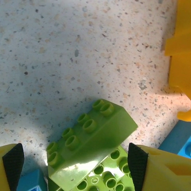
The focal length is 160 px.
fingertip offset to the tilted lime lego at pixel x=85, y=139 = right: 0.006 m / up: 0.003 m / forward: 0.007 m
